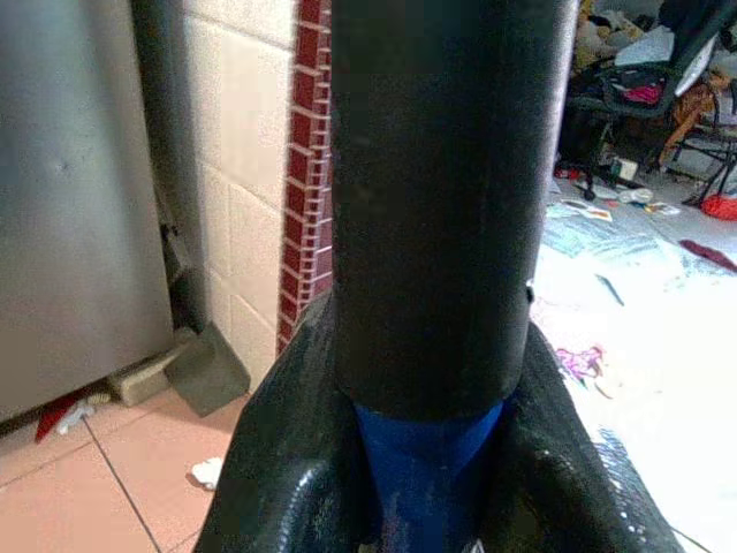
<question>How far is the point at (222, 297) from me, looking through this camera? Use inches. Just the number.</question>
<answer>38.3</answer>
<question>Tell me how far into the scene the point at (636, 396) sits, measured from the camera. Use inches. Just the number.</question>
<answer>46.9</answer>
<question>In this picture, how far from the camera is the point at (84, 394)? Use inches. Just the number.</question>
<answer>37.5</answer>
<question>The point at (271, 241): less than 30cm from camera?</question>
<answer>nope</answer>
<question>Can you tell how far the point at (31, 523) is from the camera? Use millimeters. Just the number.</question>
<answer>773</answer>
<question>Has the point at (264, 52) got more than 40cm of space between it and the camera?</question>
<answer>yep</answer>
